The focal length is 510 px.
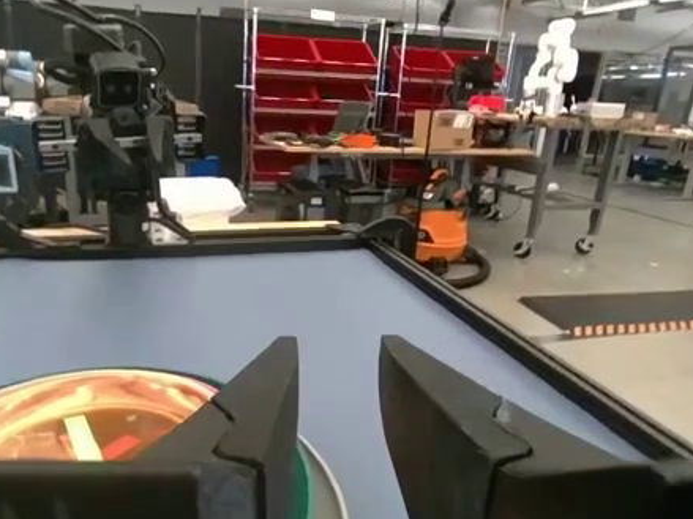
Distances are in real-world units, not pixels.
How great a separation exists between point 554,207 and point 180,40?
2.81 meters

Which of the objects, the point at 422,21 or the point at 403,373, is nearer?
the point at 403,373

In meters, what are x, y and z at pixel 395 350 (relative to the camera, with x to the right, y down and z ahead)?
(0.009, 0.017, 0.099)

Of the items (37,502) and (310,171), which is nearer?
(37,502)

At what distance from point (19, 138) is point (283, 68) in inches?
78.31

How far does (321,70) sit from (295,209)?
1387 millimetres

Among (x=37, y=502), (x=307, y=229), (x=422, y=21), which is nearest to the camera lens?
(x=37, y=502)

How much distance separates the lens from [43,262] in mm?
619

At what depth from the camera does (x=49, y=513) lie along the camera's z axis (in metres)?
0.03

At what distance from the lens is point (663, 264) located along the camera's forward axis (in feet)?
11.45

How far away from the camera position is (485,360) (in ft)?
1.62

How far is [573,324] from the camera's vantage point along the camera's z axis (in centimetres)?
250.2

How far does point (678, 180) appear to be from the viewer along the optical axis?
17.831ft

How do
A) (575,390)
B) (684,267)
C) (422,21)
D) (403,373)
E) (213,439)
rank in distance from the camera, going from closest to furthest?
1. (213,439)
2. (403,373)
3. (575,390)
4. (684,267)
5. (422,21)

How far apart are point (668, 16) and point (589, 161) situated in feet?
4.38

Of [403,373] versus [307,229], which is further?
[307,229]

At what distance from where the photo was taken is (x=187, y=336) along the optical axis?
47.3 cm

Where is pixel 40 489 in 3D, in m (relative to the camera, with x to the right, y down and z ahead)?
(-0.021, 0.016, 0.032)

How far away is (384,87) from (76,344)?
3756 mm

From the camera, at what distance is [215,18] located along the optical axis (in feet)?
11.52

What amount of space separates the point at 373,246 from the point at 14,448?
570 mm

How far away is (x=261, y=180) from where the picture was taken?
12.463 feet

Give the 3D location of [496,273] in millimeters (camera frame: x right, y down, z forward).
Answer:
(861, 84, 3105)
